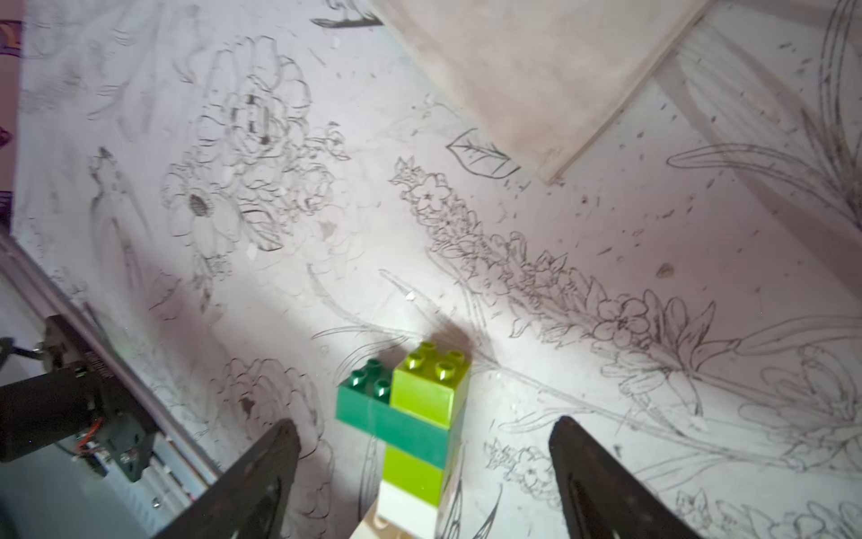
Counting only the direction the gripper points, the lime brick at (432, 377) is ahead of the jaw tips by 4.4 cm.
Measured left/right from the fingertips, the lime brick at (432, 377) sits 0.3 cm right.
